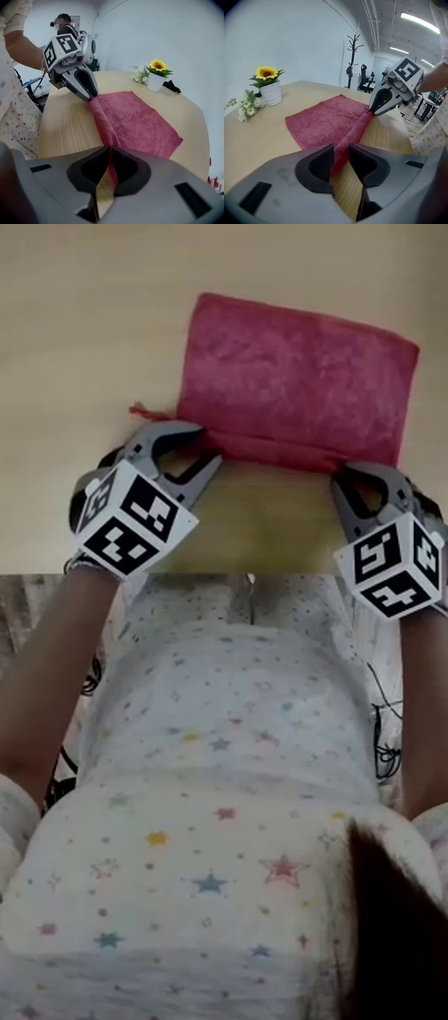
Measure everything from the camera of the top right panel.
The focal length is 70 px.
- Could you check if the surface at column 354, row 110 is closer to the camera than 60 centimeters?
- Yep
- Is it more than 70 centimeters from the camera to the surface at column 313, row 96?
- Nope
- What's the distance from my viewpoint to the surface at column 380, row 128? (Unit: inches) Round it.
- 6 inches
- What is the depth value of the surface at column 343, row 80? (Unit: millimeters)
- 1682 millimeters
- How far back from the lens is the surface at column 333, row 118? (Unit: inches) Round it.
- 8 inches
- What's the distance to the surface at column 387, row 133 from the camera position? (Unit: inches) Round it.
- 6 inches
